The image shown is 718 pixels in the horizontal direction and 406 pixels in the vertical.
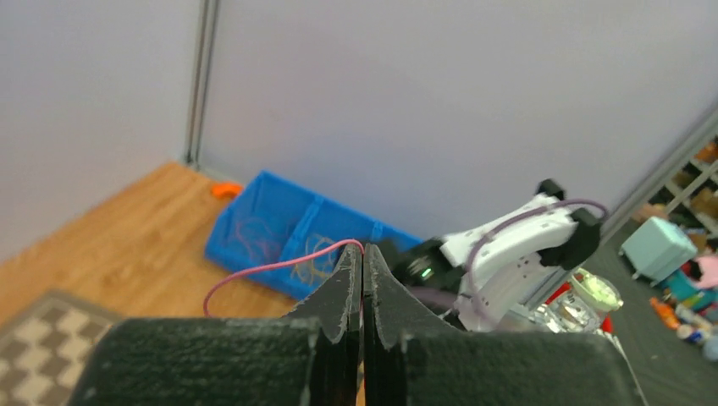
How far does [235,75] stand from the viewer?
87.4 cm

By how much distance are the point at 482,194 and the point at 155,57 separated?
2.550 feet

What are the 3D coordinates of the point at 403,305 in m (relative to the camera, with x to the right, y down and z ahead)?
(0.009, 0.023, 0.084)

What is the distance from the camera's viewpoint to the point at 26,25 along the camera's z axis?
481mm

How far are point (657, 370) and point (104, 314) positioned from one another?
3.106m

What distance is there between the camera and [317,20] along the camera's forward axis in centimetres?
77.4

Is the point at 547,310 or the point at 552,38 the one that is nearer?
the point at 552,38

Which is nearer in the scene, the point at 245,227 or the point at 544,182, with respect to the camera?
the point at 544,182

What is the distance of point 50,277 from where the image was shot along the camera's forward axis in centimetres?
60.4

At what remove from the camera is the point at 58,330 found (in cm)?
52.7

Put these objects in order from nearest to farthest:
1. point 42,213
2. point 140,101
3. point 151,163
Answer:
point 42,213
point 140,101
point 151,163

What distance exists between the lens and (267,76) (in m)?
0.860

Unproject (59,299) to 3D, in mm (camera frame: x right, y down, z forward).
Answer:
(-474, 144, 561)

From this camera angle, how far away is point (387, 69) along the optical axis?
0.795 meters

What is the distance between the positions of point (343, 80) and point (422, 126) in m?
0.208

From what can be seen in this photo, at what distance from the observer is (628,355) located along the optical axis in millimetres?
2414

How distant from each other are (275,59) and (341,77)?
15.9cm

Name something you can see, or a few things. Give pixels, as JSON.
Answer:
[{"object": "thin pinkish-red cable", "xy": [289, 262]}]
